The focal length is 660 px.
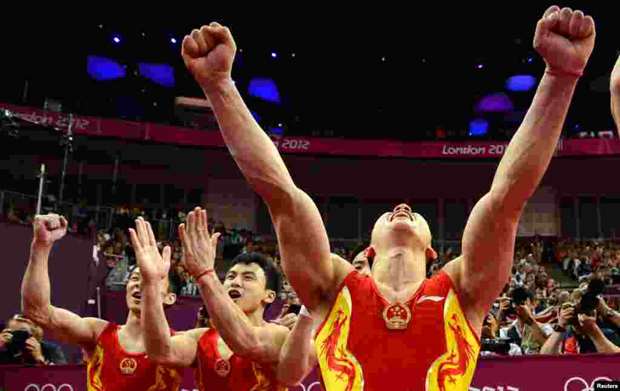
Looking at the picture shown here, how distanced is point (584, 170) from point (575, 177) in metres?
0.68

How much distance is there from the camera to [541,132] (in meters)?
2.03

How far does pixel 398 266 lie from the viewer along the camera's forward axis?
8.13 ft

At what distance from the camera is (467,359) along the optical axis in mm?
2225

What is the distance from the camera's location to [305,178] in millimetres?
25141

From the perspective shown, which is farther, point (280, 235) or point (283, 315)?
point (283, 315)

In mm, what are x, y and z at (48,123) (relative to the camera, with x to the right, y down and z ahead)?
(-8034, -2206, 20281)

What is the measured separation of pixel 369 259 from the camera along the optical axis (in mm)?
3920

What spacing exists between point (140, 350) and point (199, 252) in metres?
1.72

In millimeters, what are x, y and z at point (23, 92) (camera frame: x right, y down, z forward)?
(-9719, -3479, 22359)

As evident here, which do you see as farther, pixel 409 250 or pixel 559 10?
pixel 409 250

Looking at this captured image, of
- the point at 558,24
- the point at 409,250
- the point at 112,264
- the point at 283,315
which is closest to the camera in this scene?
the point at 558,24

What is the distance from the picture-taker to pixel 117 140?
21906 millimetres

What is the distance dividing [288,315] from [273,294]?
0.35m

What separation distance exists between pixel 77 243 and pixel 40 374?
21.8 ft

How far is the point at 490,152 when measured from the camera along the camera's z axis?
2286 centimetres

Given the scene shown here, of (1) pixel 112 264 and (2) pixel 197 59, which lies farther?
(1) pixel 112 264

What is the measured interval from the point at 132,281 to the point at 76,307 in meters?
7.53

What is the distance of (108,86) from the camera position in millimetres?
25156

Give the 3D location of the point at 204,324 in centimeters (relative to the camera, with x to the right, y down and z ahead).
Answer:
(-87, 106, 544)

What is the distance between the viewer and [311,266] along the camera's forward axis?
226cm

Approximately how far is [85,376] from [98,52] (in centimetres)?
2167

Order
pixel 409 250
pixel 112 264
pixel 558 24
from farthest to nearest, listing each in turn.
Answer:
pixel 112 264 > pixel 409 250 > pixel 558 24
